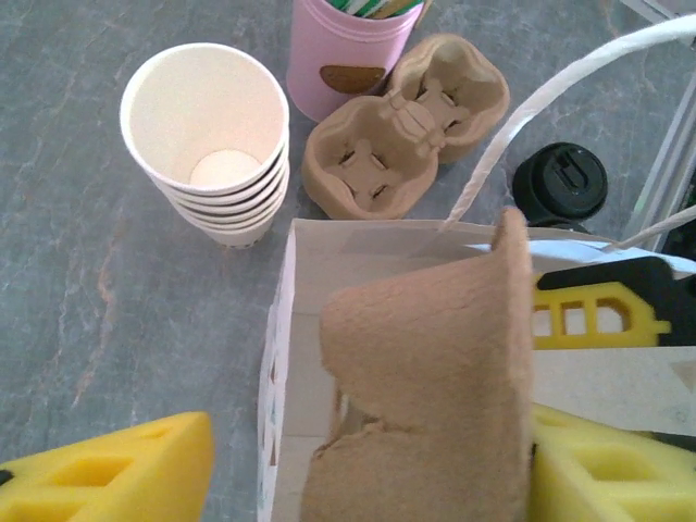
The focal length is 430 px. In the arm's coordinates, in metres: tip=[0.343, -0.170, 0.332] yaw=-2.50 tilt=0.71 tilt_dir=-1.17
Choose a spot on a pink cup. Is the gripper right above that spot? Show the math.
Pink cup: at (344, 54)
Where the gripper would land: (284, 378)
Gap right in the image ≈ 0.037 m
Gap up in the image ≈ 0.255 m
Image right, in the arm's axes = (cos(yaw), sin(yaw)) = (cos(-2.50), sin(-2.50)) = (-0.801, -0.598)
Image up, in the arm's axes = (-sin(yaw), cos(yaw)) = (0.598, -0.801)
Move = gap right × image right + gap up × image up = 0.037 × (-0.801, -0.598) + 0.255 × (0.598, -0.801) = (0.123, -0.226) m
Goal = tip + move = (0.343, -0.170) + (0.123, -0.226) = (0.466, -0.396) m
Length of the move = √(0.123² + (-0.226)²) = 0.257 m
Lined up (within 0.02 m)? 0.257 ≥ 0.02, so no
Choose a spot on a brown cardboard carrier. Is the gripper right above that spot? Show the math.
Brown cardboard carrier: at (373, 157)
Where the gripper would land: (284, 378)
Gap right in the image ≈ 0.079 m
Gap up in the image ≈ 0.207 m
Image right, in the arm's axes = (cos(yaw), sin(yaw)) = (cos(-2.50), sin(-2.50)) = (-0.801, -0.598)
Image up, in the arm's axes = (-sin(yaw), cos(yaw)) = (0.598, -0.801)
Move = gap right × image right + gap up × image up = 0.079 × (-0.801, -0.598) + 0.207 × (0.598, -0.801) = (0.061, -0.213) m
Goal = tip + move = (0.343, -0.170) + (0.061, -0.213) = (0.404, -0.383) m
Length of the move = √(0.061² + (-0.213)²) = 0.222 m
Lined up (within 0.02 m)? 0.222 ≥ 0.02, so no
